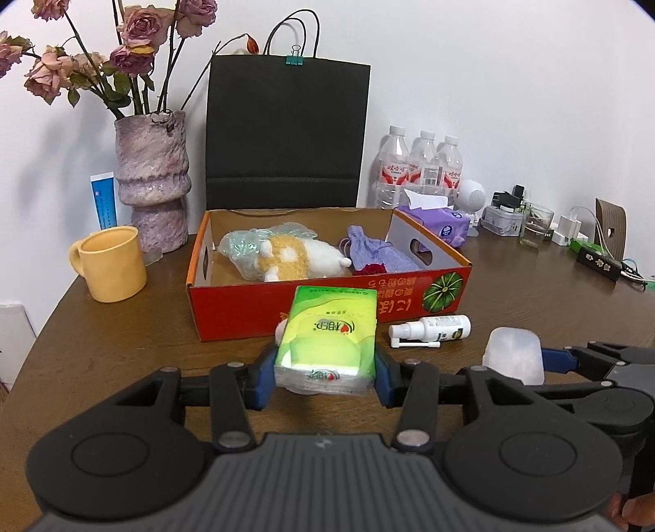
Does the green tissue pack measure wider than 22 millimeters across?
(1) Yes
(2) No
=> 1
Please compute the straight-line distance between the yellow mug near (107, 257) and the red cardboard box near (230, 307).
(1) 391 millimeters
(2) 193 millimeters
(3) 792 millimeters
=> 2
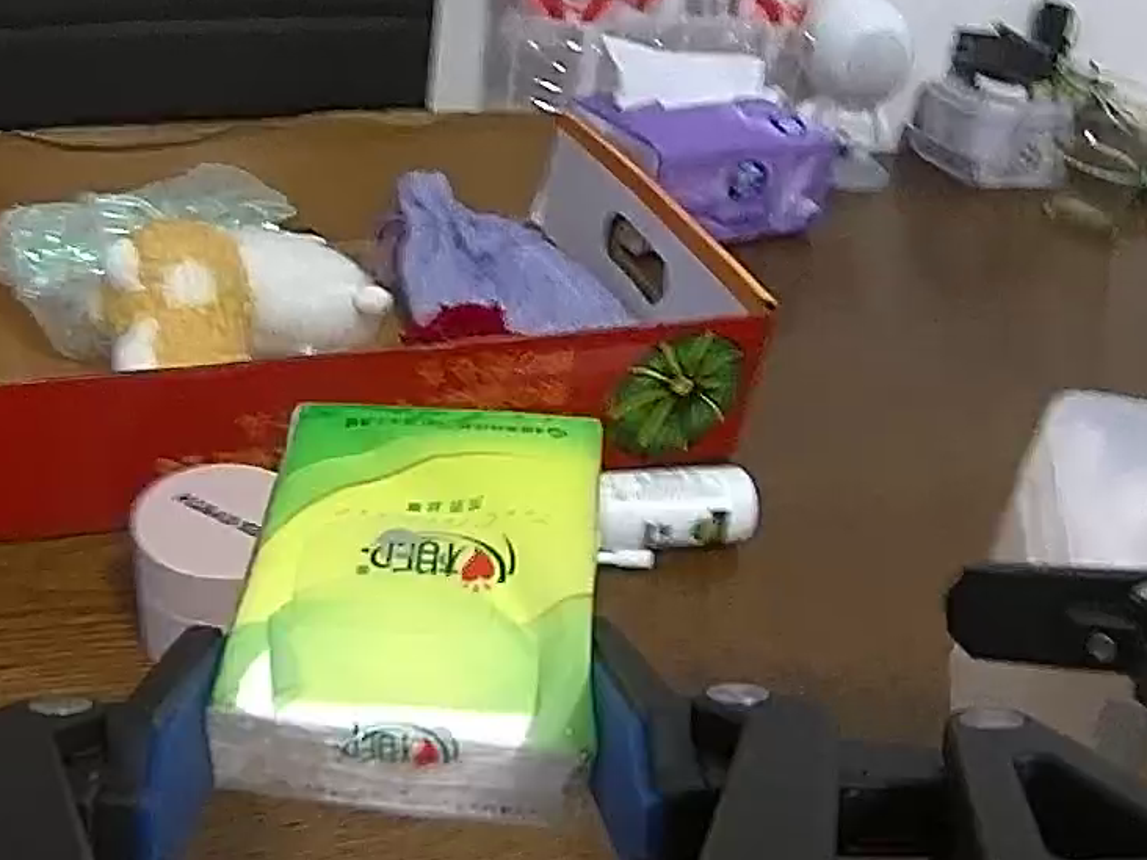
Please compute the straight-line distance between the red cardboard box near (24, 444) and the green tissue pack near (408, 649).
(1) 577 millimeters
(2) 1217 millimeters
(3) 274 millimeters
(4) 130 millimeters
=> 3
